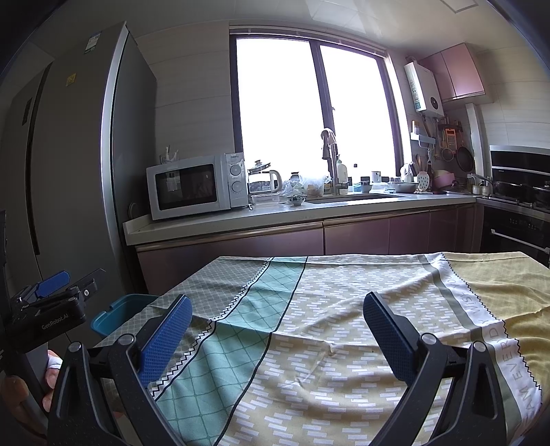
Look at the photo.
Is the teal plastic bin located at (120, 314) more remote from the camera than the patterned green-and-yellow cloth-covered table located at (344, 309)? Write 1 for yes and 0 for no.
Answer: 1
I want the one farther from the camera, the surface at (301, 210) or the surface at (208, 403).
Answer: The surface at (301, 210).
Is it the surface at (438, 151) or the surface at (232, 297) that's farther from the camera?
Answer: The surface at (438, 151).
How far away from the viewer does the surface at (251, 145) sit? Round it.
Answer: 52 in.
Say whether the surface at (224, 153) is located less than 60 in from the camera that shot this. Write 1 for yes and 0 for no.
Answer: 1
